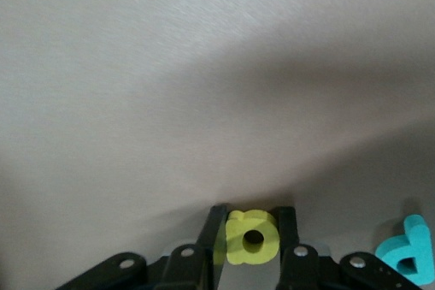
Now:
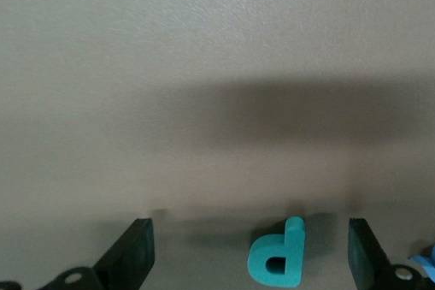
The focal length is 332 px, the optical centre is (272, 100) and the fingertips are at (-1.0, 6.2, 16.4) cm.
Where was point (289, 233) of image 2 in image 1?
[411, 232]
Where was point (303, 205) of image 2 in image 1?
[417, 202]
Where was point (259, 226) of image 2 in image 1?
[380, 230]
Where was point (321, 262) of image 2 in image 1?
out of view
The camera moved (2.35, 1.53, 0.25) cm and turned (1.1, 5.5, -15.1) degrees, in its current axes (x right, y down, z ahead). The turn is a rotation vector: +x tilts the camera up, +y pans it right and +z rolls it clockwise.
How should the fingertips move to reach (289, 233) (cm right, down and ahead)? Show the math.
In image 1: (411, 232)
Lens distortion: small
Corrected for the turn = (411, 232) rotated by (-1.1, -5.5, 15.1) degrees = (338, 262)
Disparity in x = 338 - 289 = 49 px
Pixels from centre = 338 - 272 = 66 px
Depth = (focal length × move right - pixels from centre × move ahead) / disparity = (332 × 2.35 - 66 × 0.25) / 49 = (780.2 - 16.5) / 49 = 763.7 / 49 = 15.6 cm
Right of the camera = (x - centre x) × depth / focal length = (289 - 272) × 15.6 / 332 = 0.8 cm
Down from the camera = (y - centre y) × depth / focal length = (233 - 100) × 15.6 / 332 = 6.2 cm
Offset = (right, down, depth) - fingertips = (0.8, 6.2, 15.6) - (-1.0, 6.2, 16.4) = (1.8, 0.0, -0.8) cm
Would the fingertips close on that exact spot? yes
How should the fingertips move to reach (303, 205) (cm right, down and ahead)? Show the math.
In image 1: (417, 202)
Lens distortion: small
Corrected for the turn = (417, 202) rotated by (-1.1, -5.5, 15.1) degrees = (351, 235)
Disparity in x = 351 - 303 = 48 px
Pixels from centre = 351 - 272 = 79 px
Depth = (focal length × move right - pixels from centre × move ahead) / disparity = (332 × 2.35 - 79 × 0.25) / 48 = (780.2 - 19.75) / 48 = 760.45 / 48 = 15.8 cm
Right of the camera = (x - centre x) × depth / focal length = (303 - 272) × 15.8 / 332 = 1.5 cm
Down from the camera = (y - centre y) × depth / focal length = (205 - 100) × 15.8 / 332 = 5.0 cm
Offset = (right, down, depth) - fingertips = (1.5, 5.0, 15.8) - (-1.0, 6.2, 16.4) = (2.5, -1.2, -0.6) cm
Would the fingertips close on that exact spot? maybe
